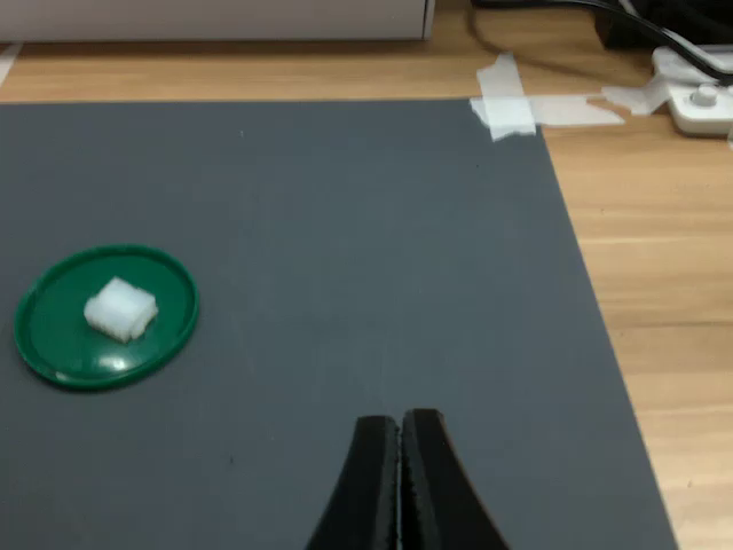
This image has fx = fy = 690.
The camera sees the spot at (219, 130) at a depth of 45 cm.
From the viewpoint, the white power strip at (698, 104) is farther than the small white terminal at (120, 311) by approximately 12 cm.
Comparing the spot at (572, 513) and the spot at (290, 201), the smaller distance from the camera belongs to the spot at (572, 513).
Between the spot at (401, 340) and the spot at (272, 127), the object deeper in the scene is the spot at (272, 127).
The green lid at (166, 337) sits 34 cm from the camera.
